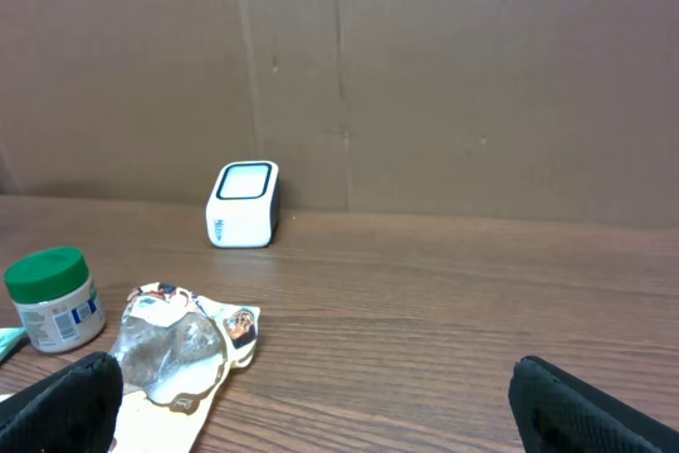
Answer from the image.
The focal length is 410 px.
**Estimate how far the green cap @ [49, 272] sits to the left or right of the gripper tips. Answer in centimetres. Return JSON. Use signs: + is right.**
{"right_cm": -24.9}

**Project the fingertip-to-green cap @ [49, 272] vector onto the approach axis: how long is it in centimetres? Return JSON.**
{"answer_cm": 24.7}

